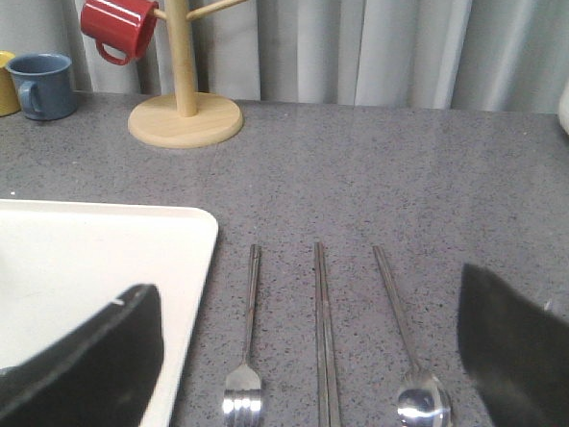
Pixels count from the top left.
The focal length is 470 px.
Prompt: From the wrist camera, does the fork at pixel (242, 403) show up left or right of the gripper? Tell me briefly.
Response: The fork at pixel (242, 403)? left.

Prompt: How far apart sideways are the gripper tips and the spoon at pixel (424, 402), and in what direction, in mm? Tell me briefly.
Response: Estimate: 77 millimetres to the right.

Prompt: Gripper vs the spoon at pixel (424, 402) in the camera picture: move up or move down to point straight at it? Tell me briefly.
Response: Nudge it down.

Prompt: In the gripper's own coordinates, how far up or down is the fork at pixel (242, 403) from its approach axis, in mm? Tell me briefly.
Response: Go 174 millimetres down.

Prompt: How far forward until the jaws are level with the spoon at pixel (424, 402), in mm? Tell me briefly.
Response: The spoon at pixel (424, 402): 153 millimetres.

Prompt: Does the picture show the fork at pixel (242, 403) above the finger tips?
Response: No.

